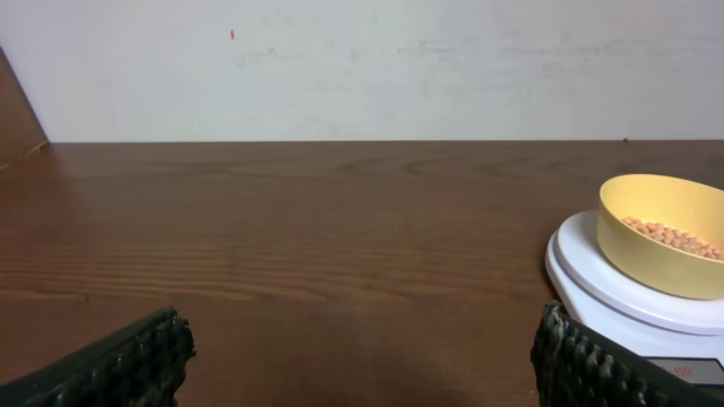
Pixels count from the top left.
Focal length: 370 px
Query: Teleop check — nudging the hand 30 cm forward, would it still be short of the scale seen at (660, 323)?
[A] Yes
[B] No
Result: B
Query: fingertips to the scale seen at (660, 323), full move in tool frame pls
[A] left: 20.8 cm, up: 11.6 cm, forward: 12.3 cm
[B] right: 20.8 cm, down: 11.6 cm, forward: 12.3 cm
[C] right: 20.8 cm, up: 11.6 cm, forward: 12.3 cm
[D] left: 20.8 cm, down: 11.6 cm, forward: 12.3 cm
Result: B
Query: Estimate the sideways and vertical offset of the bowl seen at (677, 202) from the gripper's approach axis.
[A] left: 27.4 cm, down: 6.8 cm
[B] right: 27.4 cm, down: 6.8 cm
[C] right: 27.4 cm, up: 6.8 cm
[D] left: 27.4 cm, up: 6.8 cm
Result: B
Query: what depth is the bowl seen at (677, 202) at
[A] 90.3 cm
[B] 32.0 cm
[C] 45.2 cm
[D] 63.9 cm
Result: B
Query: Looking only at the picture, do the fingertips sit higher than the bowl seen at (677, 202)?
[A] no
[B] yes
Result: A
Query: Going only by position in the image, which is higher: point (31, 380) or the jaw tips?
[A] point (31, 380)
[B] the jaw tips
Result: B
